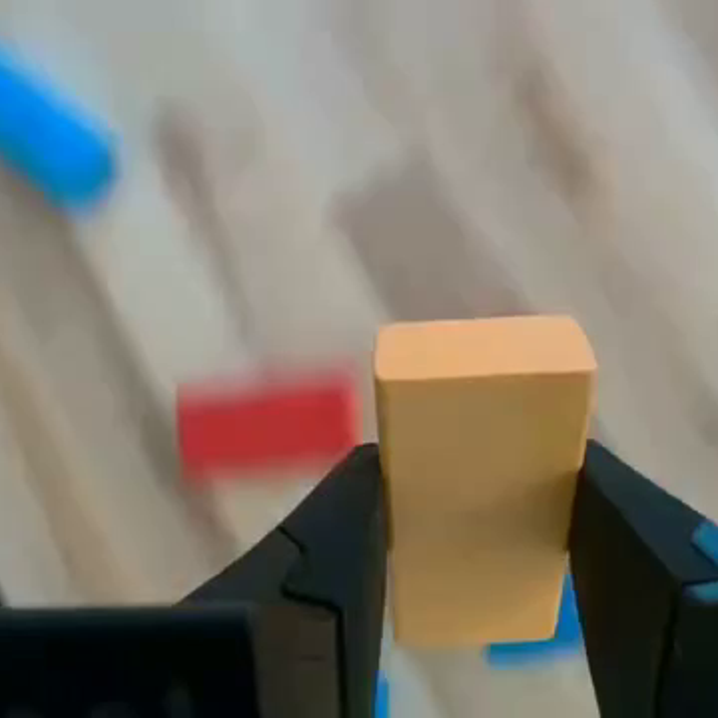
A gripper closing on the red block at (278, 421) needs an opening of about 1.2 in.
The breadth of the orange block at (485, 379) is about 1.0 in.
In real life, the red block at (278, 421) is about 2.4 in long.
